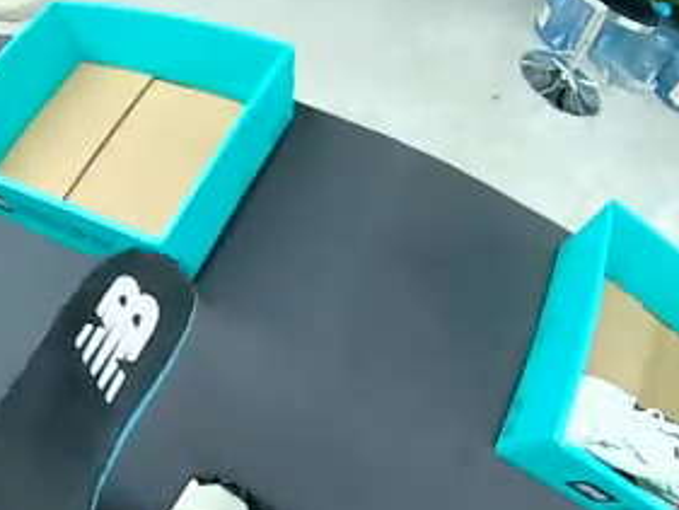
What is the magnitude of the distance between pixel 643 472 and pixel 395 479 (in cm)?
29.7

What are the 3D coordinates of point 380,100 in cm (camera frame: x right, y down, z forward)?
(16.6, -55.8, 177.5)

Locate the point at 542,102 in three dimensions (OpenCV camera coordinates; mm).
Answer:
(843, -652, 1910)

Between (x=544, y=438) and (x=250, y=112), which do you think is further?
(x=250, y=112)

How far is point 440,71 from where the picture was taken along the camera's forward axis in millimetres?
1890

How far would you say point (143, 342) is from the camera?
8.44 inches

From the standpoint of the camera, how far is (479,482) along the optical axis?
520 mm

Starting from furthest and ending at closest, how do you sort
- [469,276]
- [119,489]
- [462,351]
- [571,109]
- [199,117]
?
1. [571,109]
2. [199,117]
3. [469,276]
4. [462,351]
5. [119,489]

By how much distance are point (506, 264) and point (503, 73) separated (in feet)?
5.23

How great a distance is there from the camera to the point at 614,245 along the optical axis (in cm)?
59.3

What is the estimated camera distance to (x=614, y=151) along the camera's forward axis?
6.148 ft

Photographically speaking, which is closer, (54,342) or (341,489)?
(54,342)

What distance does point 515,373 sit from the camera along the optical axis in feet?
1.90

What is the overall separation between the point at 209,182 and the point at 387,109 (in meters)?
1.38

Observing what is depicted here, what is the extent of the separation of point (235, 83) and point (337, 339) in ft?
1.20

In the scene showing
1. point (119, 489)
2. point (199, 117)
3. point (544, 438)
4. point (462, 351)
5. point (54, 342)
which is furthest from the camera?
point (199, 117)

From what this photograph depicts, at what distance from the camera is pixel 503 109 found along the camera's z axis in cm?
184.9

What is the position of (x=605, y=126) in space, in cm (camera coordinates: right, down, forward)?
(114.8, -60.3, 192.5)

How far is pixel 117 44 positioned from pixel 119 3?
1640mm

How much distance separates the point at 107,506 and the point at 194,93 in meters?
0.56

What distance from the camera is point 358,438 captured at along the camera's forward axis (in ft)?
1.71

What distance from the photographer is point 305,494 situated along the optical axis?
49.0 centimetres
